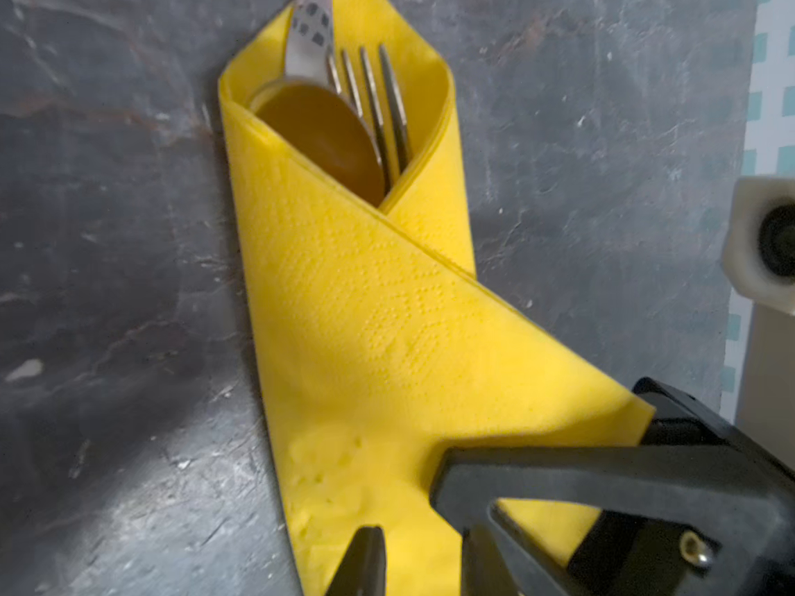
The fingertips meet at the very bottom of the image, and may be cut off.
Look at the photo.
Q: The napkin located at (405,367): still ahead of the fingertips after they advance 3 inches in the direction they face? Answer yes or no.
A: No.
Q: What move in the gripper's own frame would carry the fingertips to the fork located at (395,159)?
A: 0.2 inches to the left / 2.4 inches up / 2.7 inches forward.
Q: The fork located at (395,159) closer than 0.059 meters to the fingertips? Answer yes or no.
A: No.
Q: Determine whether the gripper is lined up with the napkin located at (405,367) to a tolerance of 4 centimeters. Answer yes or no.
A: Yes.
